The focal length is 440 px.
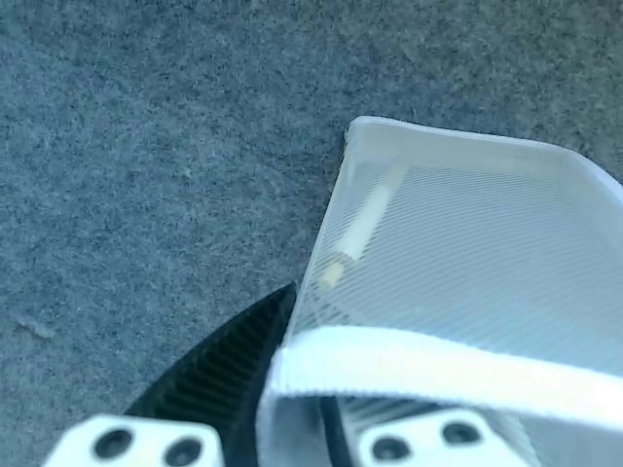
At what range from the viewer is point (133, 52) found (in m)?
0.260

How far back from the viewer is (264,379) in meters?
0.100

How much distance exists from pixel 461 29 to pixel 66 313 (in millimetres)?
287

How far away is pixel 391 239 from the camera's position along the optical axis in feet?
0.804

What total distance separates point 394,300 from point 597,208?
12.6cm

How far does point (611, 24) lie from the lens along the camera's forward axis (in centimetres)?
26.1

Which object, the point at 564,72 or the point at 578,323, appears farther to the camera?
the point at 564,72

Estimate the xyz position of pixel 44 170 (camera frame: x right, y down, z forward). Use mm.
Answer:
(-157, -37, 259)

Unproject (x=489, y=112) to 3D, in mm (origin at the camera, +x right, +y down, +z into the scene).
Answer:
(105, -72, 262)

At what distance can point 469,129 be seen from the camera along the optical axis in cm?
26.2

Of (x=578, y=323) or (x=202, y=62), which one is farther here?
(x=202, y=62)

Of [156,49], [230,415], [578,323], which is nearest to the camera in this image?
[230,415]

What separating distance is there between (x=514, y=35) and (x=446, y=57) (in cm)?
4.2

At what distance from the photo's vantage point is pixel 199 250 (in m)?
0.262

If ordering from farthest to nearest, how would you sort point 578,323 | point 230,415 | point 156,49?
1. point 156,49
2. point 578,323
3. point 230,415

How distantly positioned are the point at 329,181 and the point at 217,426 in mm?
192

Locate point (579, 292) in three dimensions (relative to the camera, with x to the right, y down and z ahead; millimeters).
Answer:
(144, 32, 238)

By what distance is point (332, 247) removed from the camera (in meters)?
0.248

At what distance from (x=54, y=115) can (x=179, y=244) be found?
0.105 m

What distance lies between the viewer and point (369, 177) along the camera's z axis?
0.244 meters

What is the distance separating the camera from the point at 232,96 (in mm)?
261

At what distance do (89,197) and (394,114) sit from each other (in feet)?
0.613

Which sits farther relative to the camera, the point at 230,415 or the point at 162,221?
the point at 162,221
